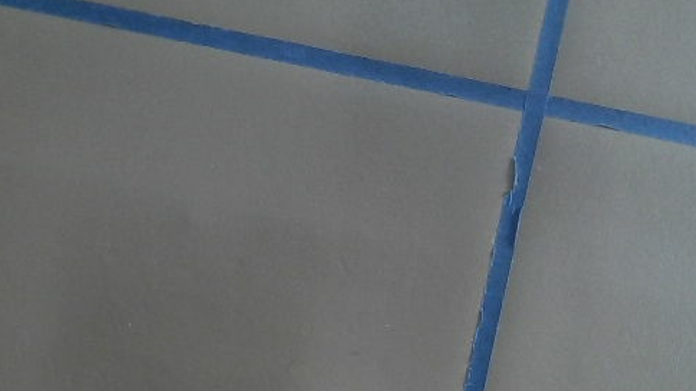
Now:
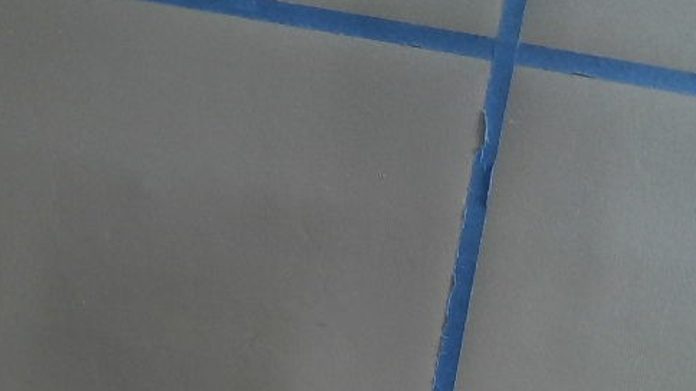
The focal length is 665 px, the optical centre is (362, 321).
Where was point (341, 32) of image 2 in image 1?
[383, 80]
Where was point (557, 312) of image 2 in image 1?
[578, 349]
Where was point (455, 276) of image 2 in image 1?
[482, 311]
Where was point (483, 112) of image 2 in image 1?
[514, 159]
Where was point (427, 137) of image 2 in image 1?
[460, 180]
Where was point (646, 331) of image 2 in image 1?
[662, 369]
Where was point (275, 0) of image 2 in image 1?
[322, 49]
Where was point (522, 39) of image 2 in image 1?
[552, 92]
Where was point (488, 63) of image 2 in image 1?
[519, 114]
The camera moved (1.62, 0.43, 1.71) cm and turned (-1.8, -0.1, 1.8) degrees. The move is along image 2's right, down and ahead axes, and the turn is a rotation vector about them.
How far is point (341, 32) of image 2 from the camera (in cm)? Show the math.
In image 1: (383, 80)
Lens distortion: small
With the camera's turn undone = (383, 80) rotated by (1.8, 0.1, -1.8) degrees = (376, 56)
Disparity in x = 376 − 341 = 35 px
Pixels from centre = 376 − 362 = 14 px
Depth = (focal length × move right − pixels from centre × move ahead) ÷ disparity = (665 × 1.62 − 14 × 1.71) ÷ 35 = (1077.3 − 23.94) ÷ 35 = 1053.36 ÷ 35 = 30.1 cm
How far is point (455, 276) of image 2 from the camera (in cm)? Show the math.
In image 1: (482, 311)
Lens distortion: small
With the camera's turn undone = (482, 311) rotated by (1.8, 0.1, -1.8) degrees = (483, 286)
Disparity in x = 483 − 455 = 28 px
Pixels from centre = 483 − 362 = 121 px
Depth = (focal length × move right − pixels from centre × move ahead) ÷ disparity = (665 × 1.62 − 121 × 1.71) ÷ 28 = (1077.3 − 206.91) ÷ 28 = 870.39 ÷ 28 = 31.1 cm
